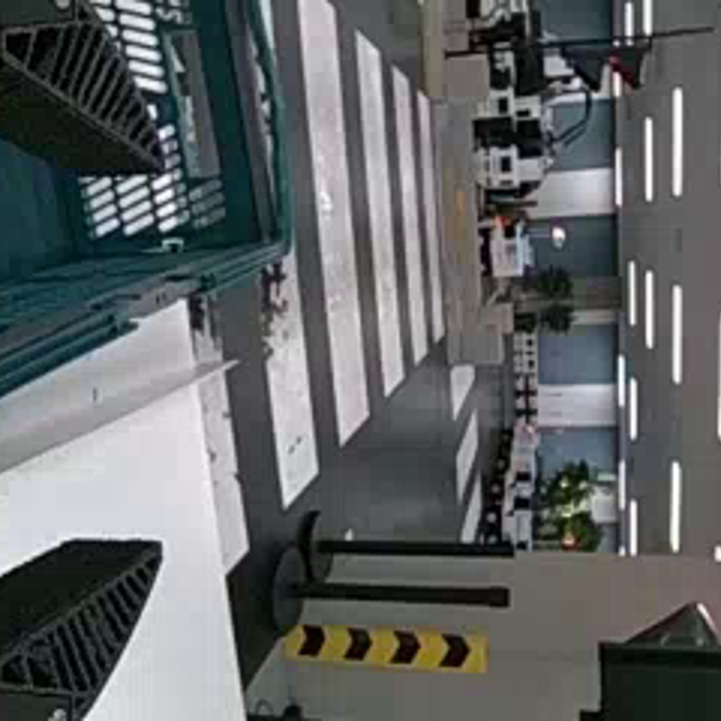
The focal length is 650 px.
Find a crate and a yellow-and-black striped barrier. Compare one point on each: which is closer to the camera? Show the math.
Crate: pixel (178, 232), depth ≈ 44.0 cm
Yellow-and-black striped barrier: pixel (319, 644), depth ≈ 251.8 cm
Depths: 44.0 < 251.8
Closer: crate
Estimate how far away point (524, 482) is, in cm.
994.1
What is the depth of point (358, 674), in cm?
253.5
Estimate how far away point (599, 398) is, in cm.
1177.7
